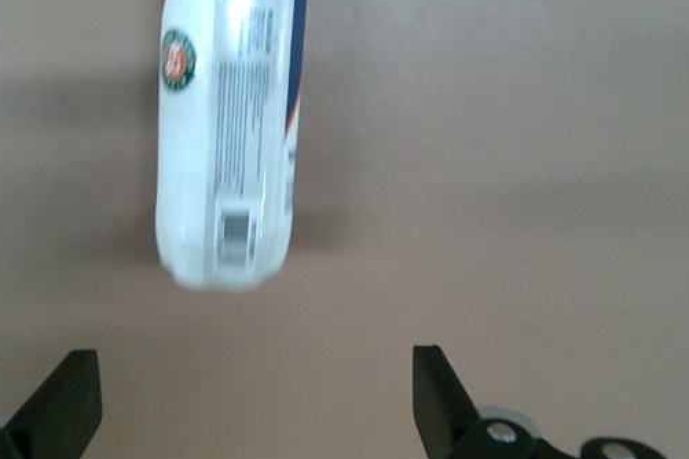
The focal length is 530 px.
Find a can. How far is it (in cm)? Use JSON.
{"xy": [227, 65], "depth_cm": 24.2}
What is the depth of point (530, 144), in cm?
33.0
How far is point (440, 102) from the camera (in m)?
0.32
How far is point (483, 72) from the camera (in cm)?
31.9
